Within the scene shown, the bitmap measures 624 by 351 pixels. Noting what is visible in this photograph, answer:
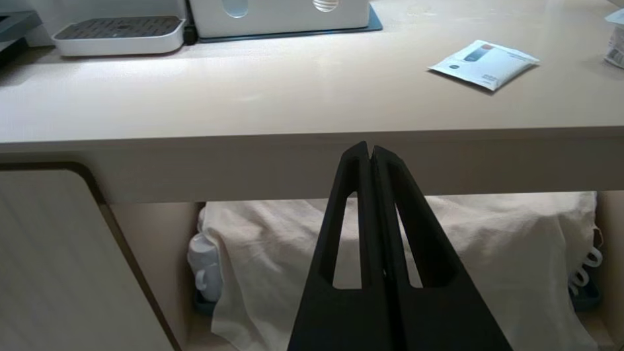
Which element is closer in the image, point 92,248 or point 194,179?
point 194,179

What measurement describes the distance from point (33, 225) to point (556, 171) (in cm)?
64.9

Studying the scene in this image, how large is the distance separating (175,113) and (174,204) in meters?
0.294

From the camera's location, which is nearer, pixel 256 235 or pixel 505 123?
pixel 505 123

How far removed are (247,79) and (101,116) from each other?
0.603 feet

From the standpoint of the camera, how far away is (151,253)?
686 mm

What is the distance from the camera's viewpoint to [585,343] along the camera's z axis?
30.16 inches

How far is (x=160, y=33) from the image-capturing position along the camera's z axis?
66.4cm

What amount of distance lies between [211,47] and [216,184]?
0.861ft

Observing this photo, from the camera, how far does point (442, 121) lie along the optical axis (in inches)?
18.81

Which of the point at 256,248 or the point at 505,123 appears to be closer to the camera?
the point at 505,123

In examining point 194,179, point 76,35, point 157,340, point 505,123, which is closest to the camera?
point 505,123

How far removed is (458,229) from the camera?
76.5cm

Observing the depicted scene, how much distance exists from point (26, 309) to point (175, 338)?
0.776 ft

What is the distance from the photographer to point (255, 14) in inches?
26.72

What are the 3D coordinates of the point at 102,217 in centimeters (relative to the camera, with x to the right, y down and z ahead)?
(-26.2, 5.2, 55.2)

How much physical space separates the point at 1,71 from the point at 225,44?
0.324 metres

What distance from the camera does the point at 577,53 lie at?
1.966 ft

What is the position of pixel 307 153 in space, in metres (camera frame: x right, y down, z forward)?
(-0.005, -0.024, 0.489)

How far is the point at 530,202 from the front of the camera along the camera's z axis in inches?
29.46

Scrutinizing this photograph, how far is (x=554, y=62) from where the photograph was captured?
580mm

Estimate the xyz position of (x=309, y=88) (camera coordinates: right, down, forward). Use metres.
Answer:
(-0.003, -0.110, 0.554)

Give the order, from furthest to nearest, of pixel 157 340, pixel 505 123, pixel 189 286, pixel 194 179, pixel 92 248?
pixel 189 286 → pixel 157 340 → pixel 92 248 → pixel 194 179 → pixel 505 123
